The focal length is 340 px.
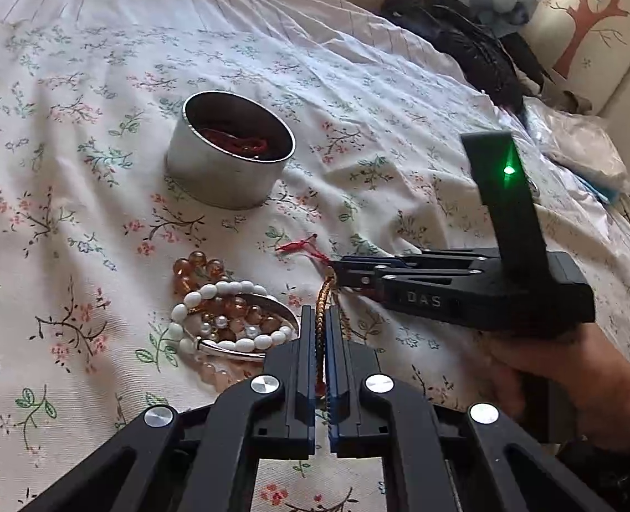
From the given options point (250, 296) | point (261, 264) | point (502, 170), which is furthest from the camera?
point (261, 264)

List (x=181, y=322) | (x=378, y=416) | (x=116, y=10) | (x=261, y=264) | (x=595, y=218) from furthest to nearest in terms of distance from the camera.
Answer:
(x=595, y=218)
(x=116, y=10)
(x=261, y=264)
(x=181, y=322)
(x=378, y=416)

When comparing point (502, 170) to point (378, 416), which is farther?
point (502, 170)

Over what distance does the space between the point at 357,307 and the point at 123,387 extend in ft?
0.520

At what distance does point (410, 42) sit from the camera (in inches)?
30.86

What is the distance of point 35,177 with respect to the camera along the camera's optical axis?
0.617 ft

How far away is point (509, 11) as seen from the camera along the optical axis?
40.33 inches

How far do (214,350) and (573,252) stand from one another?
544 millimetres

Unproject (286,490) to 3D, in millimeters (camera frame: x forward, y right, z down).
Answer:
(119, -12, 99)

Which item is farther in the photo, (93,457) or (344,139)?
(344,139)

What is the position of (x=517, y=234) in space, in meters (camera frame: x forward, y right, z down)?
(0.150, 0.101, -0.009)

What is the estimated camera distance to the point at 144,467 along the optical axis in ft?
0.169

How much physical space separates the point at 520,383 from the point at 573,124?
45.67 inches

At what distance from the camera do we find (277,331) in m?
0.189

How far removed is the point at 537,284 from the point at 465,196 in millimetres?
237

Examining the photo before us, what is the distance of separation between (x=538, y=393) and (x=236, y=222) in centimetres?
24.3

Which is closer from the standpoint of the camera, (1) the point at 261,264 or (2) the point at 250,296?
(2) the point at 250,296

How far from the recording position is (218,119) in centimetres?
28.5

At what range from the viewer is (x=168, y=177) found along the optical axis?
9.60 inches

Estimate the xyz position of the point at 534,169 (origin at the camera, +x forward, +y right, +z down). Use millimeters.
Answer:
(625, 486, -181)

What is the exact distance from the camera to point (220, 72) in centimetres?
37.2

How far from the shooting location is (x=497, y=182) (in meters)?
0.151

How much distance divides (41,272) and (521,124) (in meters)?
1.113
